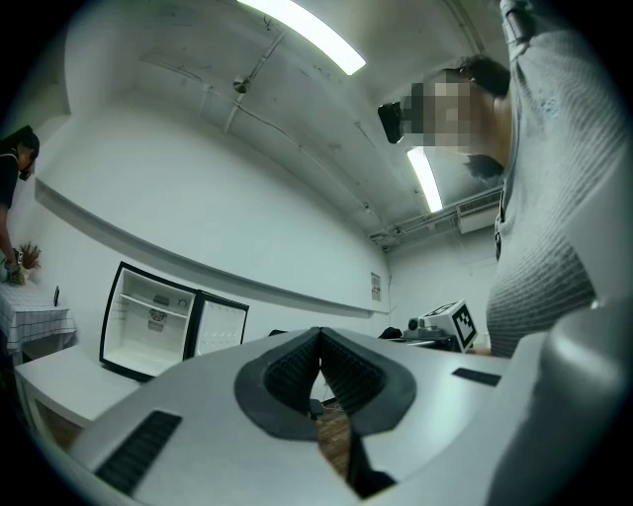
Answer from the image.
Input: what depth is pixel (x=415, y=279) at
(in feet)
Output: About 9.4 feet.
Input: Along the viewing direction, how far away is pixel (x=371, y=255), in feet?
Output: The camera is 9.8 feet from pixel (x=371, y=255).
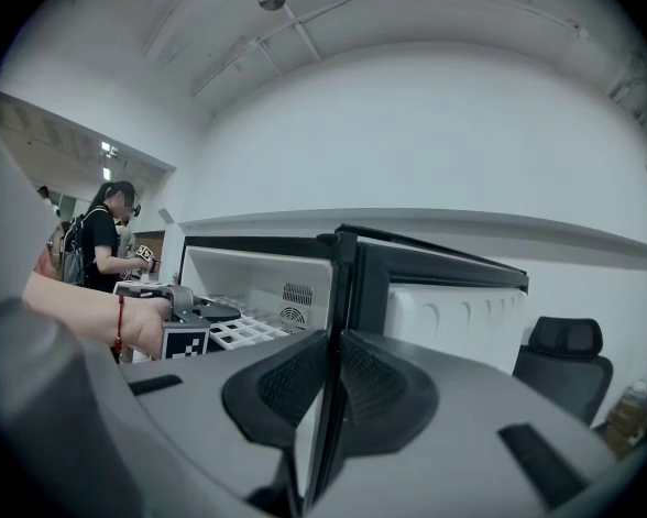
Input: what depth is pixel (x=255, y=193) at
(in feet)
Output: About 3.3 feet.
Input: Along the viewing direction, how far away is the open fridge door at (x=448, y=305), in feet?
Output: The camera is 0.5 feet from the open fridge door at (x=448, y=305).
